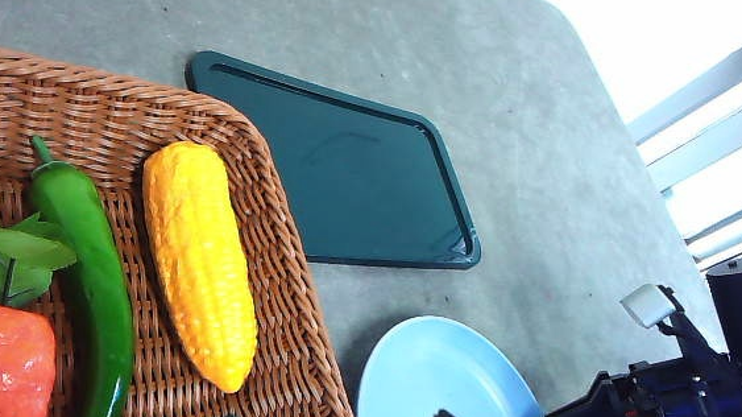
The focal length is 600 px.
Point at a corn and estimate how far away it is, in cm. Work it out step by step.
Location: (199, 263)
Edge pixels: (173, 142), (230, 392)
Apparent span = √((230 - 173)² + (392 - 142)²) = 256 px
Physical span ≈ 13.7 cm
Depth = focal length × physical span / apparent span = 600 × 13.7 / 256 = 32.1 cm
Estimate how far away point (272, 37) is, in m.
0.518
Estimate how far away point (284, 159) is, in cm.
45.6
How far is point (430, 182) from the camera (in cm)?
56.8
